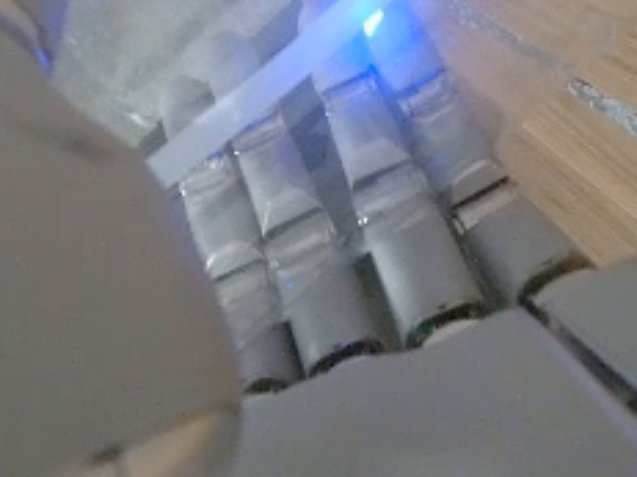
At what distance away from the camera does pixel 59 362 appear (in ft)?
0.170

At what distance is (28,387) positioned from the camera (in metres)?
0.050

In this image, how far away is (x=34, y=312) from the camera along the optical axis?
0.173 ft

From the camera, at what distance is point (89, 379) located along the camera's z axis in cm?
5.3

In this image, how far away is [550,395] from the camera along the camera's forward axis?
6.4 cm

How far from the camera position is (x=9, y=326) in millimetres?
52

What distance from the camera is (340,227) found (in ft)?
0.346

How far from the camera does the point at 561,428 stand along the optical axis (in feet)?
0.199

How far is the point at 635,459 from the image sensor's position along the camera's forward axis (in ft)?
0.186
